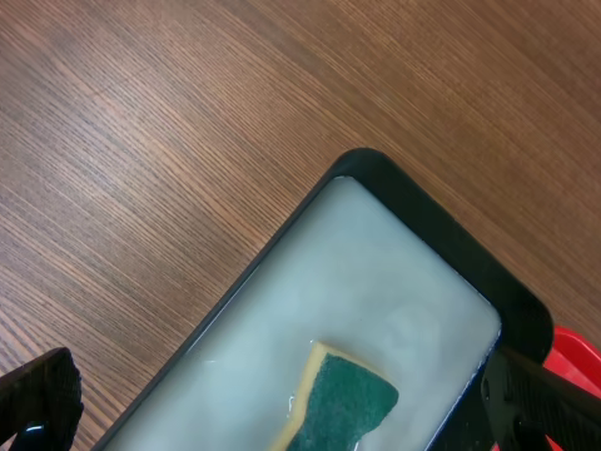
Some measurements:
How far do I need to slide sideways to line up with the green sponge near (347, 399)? 0.039 m to the right.
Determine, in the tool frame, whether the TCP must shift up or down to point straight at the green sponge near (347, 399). Down.
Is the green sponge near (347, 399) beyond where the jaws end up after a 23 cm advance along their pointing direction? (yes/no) No
